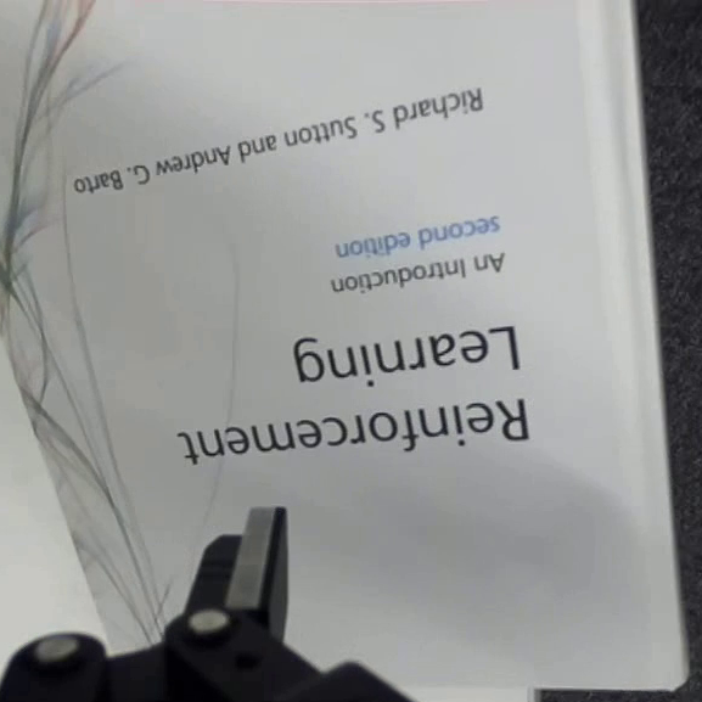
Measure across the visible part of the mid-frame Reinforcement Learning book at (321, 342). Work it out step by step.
Physical size ≈ 18.0 cm
Edges: (9, 359), (653, 324)
Size in the image = √((653 − 9)² + (359 − 324)²) = 645 px
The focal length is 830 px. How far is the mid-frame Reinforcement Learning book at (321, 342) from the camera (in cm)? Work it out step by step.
Distance from the camera = focal length × physical size ÷ size in the image = 830 × 18.0 ÷ 645 = 23.2 cm
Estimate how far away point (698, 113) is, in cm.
85.6
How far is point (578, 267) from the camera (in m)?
0.19
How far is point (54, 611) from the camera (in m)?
0.34
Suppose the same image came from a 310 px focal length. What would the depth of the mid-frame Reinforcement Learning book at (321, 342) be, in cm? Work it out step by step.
Distance from the camera = focal length × physical size ÷ size in the image = 310 × 18.0 ÷ 645 = 8.7 cm
